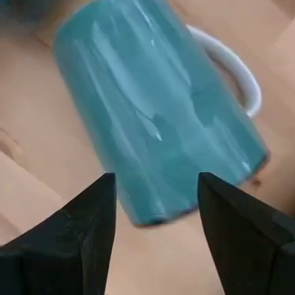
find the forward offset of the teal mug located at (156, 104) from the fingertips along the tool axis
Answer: Roughly 4.3 cm.
